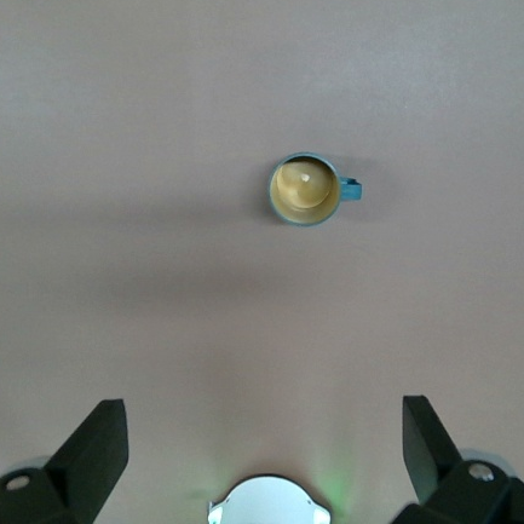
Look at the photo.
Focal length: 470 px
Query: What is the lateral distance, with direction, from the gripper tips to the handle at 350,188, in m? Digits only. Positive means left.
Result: -0.083
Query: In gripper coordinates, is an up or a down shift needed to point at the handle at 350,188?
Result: up
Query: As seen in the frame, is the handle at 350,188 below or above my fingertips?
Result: above
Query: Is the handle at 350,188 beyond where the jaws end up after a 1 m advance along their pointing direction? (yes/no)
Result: no
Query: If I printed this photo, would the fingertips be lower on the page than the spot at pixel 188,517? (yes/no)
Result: no
